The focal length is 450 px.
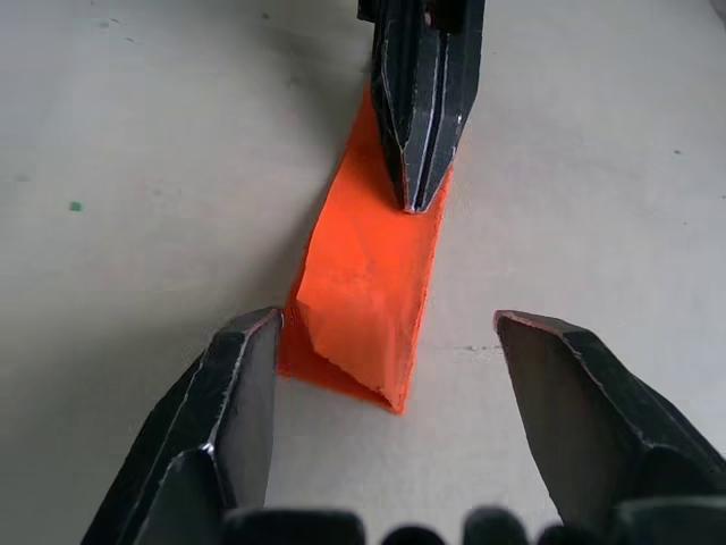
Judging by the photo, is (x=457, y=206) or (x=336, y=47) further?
(x=336, y=47)

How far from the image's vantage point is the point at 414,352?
0.119 metres

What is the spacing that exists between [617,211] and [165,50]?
7.11 inches

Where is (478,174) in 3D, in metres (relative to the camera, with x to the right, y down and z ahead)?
(0.042, -0.036, 0.165)

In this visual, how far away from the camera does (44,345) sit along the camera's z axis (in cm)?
9.5

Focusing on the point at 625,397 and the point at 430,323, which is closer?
the point at 625,397

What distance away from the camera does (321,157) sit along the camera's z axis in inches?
5.73

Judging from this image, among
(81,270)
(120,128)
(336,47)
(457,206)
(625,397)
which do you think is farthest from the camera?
(336,47)

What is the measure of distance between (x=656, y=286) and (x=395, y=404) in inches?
4.73

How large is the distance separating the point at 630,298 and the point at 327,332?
0.116 metres

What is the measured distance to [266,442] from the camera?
9.2cm

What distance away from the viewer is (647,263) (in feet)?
0.564

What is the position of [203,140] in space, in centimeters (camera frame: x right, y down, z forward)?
(-4.9, -4.0, 13.4)

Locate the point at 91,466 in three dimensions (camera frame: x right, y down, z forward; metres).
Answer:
(-0.054, 0.038, 0.086)

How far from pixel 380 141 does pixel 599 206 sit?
0.327ft

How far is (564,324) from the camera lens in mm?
85

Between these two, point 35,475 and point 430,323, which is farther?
point 430,323

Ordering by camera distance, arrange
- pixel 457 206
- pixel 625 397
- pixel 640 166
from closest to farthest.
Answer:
pixel 625 397, pixel 457 206, pixel 640 166

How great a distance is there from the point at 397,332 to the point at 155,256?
0.065 metres

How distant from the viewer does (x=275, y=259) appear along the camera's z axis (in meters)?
0.122

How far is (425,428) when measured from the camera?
113mm

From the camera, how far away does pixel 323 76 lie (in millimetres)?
164

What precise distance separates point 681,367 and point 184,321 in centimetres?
15.9
